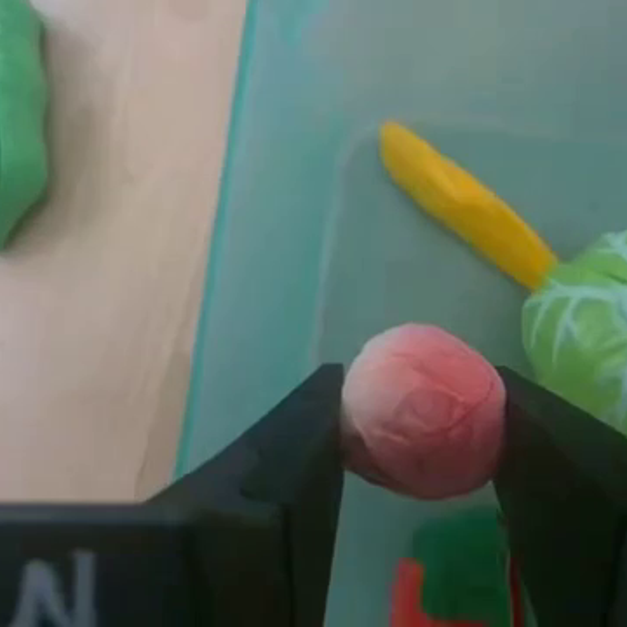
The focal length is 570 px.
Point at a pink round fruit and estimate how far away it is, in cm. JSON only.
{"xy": [422, 411], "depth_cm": 9.0}
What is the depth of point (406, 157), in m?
0.157
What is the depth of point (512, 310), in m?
0.158
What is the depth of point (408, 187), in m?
0.161
